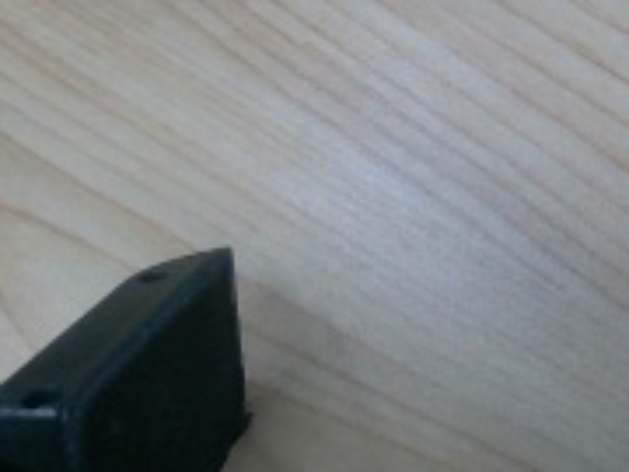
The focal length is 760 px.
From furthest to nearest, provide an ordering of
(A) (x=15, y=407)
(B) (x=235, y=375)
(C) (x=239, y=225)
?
1. (C) (x=239, y=225)
2. (B) (x=235, y=375)
3. (A) (x=15, y=407)

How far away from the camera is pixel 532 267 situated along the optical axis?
0.11 m

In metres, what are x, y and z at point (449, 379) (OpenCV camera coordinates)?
(0.018, 0.019, 0.101)

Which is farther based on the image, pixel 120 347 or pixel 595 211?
pixel 595 211

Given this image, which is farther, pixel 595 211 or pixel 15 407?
pixel 595 211

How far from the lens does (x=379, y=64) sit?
13.0cm

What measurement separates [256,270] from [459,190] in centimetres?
3.2

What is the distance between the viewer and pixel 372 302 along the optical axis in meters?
0.11

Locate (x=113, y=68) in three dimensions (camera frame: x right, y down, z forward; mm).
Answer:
(-33, -28, 139)

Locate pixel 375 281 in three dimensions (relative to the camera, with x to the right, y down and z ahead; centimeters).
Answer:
(0.9, 0.7, 11.0)

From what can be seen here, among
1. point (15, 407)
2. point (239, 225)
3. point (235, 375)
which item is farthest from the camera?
point (239, 225)

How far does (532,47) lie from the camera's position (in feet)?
0.42

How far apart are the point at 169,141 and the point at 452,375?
0.198 ft

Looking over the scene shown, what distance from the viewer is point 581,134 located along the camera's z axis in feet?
0.38

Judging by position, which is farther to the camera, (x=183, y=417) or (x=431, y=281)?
(x=431, y=281)

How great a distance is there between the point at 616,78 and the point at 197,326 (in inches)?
3.20

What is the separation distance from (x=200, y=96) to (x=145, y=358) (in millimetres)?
71

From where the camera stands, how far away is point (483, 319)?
4.09 inches

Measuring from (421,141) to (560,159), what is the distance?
22 mm

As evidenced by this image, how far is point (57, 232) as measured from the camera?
0.12 m

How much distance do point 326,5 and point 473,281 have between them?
6.1 cm

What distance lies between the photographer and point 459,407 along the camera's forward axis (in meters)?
0.10

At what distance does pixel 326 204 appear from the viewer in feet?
0.39
